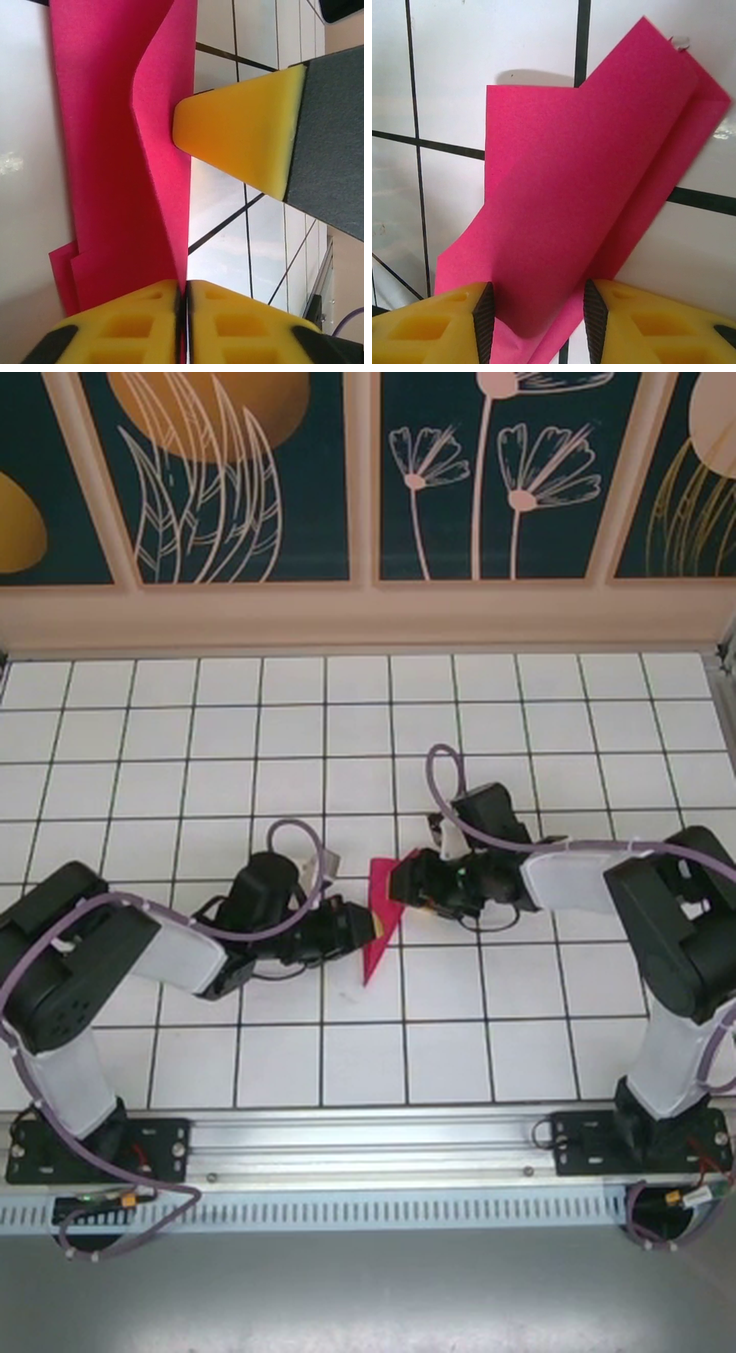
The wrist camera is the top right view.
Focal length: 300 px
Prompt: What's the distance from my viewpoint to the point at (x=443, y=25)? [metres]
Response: 0.121 m

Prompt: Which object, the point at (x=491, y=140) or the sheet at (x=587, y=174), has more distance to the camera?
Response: the point at (x=491, y=140)

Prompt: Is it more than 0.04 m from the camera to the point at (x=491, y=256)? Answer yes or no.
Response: yes

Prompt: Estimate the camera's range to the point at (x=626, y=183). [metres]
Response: 0.076 m

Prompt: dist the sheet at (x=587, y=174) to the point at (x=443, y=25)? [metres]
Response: 0.093 m

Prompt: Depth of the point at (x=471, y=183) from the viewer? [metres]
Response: 0.127 m

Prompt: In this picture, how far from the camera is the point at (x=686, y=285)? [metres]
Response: 0.076 m

